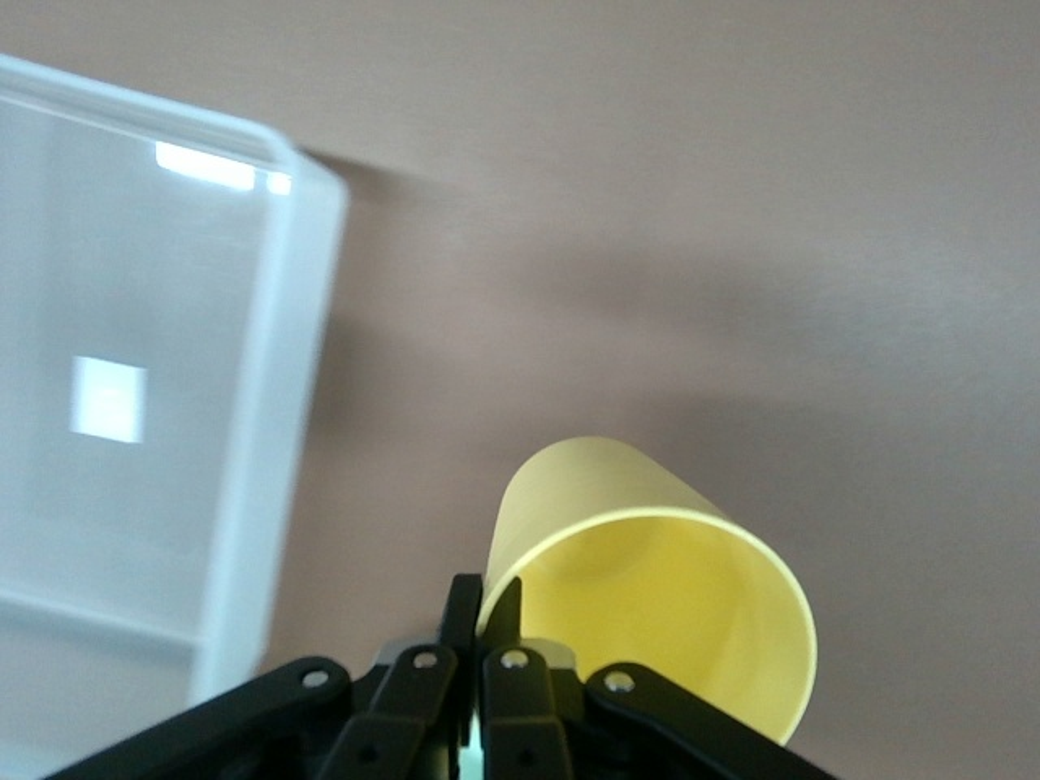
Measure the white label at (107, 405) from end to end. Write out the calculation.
True span ≈ 4.5 cm
Opposite edges: (105, 438), (110, 361)
Apparent span = √((110 − 105)² + (438 − 361)²) = 77 px
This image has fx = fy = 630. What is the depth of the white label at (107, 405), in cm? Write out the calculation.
Depth = focal length × true span / apparent span = 630 × 4.5 / 77 = 36.8 cm
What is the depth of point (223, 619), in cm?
29.0
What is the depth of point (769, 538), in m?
0.364
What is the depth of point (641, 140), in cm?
31.5
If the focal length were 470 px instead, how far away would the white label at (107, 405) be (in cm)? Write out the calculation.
Depth = focal length × true span / apparent span = 470 × 4.5 / 77 = 27.5 cm
